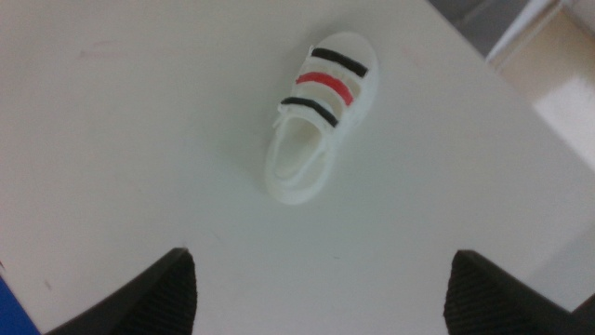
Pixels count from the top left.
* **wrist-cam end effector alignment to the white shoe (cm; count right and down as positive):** 0.8, -1.2
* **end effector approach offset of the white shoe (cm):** 15.6
